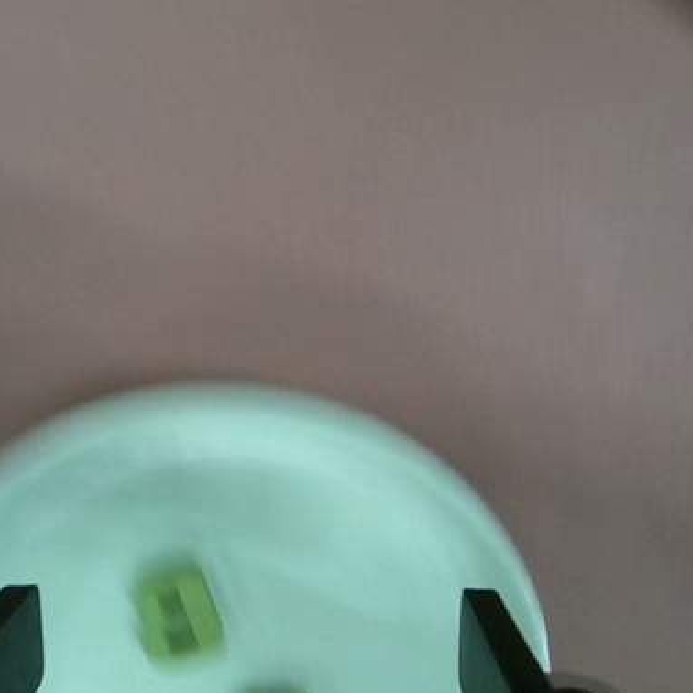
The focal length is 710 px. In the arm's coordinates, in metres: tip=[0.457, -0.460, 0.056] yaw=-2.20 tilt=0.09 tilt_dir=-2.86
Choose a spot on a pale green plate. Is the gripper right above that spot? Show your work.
Pale green plate: pixel (336, 543)
Going straight down, the gripper lands at: (249, 533)
Offset right in the image ≈ 0.027 m
Offset up in the image ≈ -0.004 m
Image right, in the arm's axes = (cos(yaw), sin(yaw)) = (cos(-2.20), sin(-2.20)) = (-0.589, -0.808)
Image up, in the arm's axes = (-sin(yaw), cos(yaw)) = (0.808, -0.589)
Move = offset right · image right + offset up · image up = 0.027 · (-0.589, -0.808) + (-0.004) · (0.808, -0.589) = (-0.019, -0.019) m
New position = tip + move = (0.457, -0.460) + (-0.019, -0.019) = (0.438, -0.479) m
Length of the move = √((-0.019)² + (-0.019)²) = 0.027 m
Lined up (within 0.02 m)? 0.027 ≥ 0.02, so no
